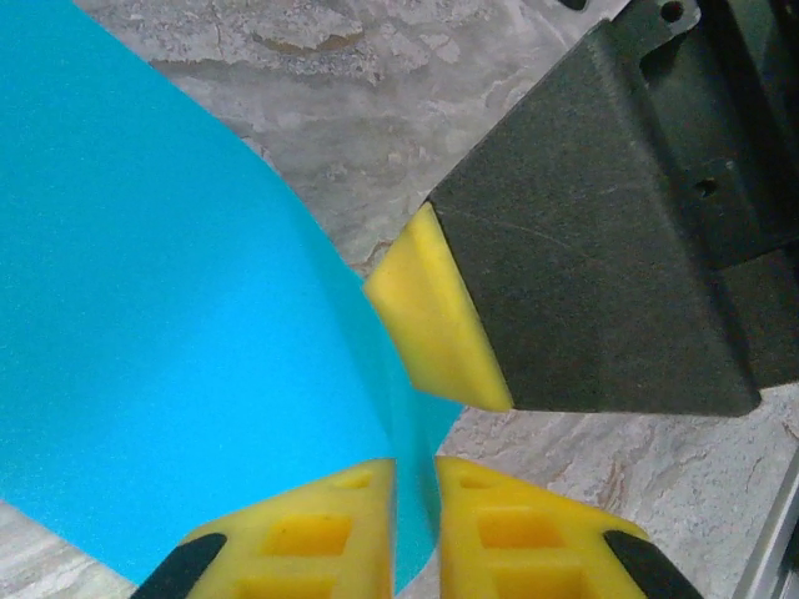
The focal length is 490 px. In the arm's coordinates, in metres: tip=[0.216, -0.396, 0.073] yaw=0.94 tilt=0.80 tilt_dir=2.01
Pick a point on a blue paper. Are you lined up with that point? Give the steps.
Blue paper: pixel (201, 365)
Spot straight below the gripper: (335, 464)
Error right in the picture: about -0.036 m
Error up in the picture: about 0.026 m
Picture right, in the arm's axes = (cos(yaw), sin(yaw)) = (cos(0.94), sin(0.94)) = (0.590, 0.808)
Picture up, in the arm's axes = (-sin(yaw), cos(yaw)) = (-0.808, 0.590)
Move = error right * picture right + error up * picture up = -0.036 * (0.590, 0.808) + 0.026 * (-0.808, 0.590) = (-0.042, -0.014) m
New position = tip + move = (0.216, -0.396) + (-0.042, -0.014) = (0.174, -0.410) m
Length of the move = sqrt((-0.042)^2 + (-0.014)^2) = 0.044 m
Lined up (within 0.02 m)? 0.044 >= 0.02, so no
